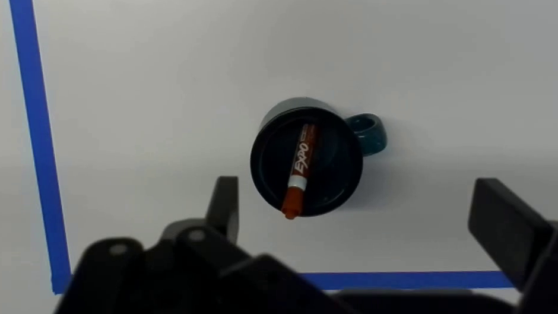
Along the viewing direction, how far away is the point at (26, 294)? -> 53.7 cm.
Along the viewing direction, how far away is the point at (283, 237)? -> 52.0 cm.
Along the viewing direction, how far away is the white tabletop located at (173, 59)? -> 45.4 cm.
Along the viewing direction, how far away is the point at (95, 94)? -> 46.3 cm.
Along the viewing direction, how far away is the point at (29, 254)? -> 52.0 cm.
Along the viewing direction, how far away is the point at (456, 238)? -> 52.5 cm.
